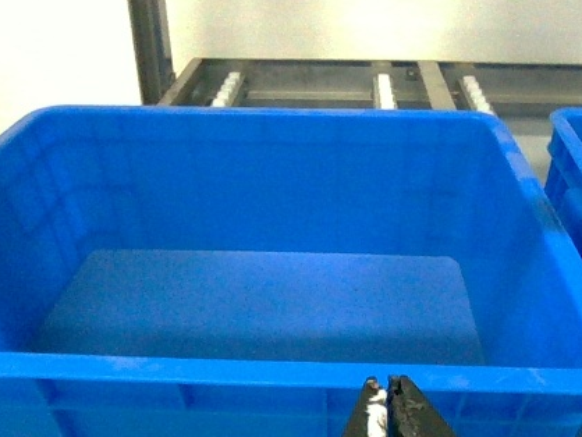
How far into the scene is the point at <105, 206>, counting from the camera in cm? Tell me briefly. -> 57.1 cm or so.
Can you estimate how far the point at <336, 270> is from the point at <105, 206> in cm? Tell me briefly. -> I get 23.6 cm.
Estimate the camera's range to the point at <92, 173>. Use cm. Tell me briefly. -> It's roughly 55.4 cm from the lens.
